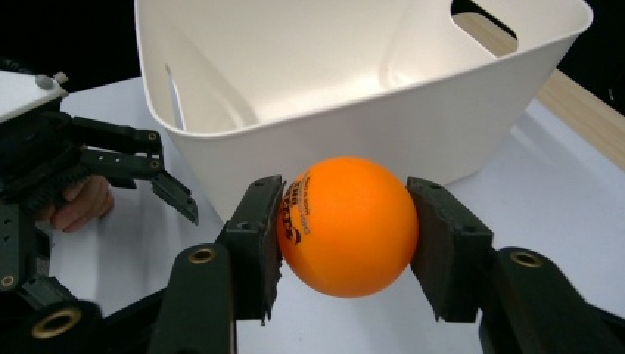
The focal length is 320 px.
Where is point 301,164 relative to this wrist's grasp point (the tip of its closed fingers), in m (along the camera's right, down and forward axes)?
(-0.015, -0.013, 0.066)

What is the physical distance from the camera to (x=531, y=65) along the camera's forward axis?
180mm

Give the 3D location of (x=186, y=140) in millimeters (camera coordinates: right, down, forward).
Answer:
(-56, -16, 142)

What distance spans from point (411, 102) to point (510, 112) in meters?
0.102

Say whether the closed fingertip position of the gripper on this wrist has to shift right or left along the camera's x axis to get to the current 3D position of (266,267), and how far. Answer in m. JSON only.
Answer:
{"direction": "left", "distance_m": 0.020}

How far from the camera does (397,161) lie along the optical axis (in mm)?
213

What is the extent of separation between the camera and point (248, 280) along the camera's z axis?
7.4 cm

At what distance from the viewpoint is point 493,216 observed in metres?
0.278

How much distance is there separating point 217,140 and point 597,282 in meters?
0.295

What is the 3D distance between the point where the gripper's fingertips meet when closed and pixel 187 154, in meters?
0.080

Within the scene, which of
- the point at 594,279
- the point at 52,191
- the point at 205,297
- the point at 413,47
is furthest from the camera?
the point at 413,47

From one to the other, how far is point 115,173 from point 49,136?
0.042 meters

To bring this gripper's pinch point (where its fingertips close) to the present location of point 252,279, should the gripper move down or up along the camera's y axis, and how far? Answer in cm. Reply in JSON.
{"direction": "down", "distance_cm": 1.7}

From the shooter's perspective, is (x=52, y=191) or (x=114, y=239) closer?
(x=52, y=191)

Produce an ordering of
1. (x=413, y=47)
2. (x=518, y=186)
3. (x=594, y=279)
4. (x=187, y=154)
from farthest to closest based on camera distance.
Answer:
(x=413, y=47) → (x=518, y=186) → (x=594, y=279) → (x=187, y=154)

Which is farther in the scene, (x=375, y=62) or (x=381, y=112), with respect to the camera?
(x=375, y=62)

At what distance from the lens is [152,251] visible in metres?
0.269

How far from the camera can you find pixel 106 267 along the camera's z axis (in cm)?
26.2

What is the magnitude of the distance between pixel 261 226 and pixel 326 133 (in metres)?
0.095

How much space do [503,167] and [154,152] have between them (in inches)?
12.15

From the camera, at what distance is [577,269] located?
0.249 metres

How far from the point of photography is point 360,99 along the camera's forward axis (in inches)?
5.84

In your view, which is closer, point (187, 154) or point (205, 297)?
point (205, 297)

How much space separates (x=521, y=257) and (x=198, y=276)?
67mm

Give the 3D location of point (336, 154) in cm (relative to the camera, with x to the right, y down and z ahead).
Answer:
(1.4, -1.3, 18.0)

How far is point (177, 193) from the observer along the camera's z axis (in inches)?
8.48

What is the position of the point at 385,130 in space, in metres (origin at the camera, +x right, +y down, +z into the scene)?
(0.040, -0.025, 0.176)
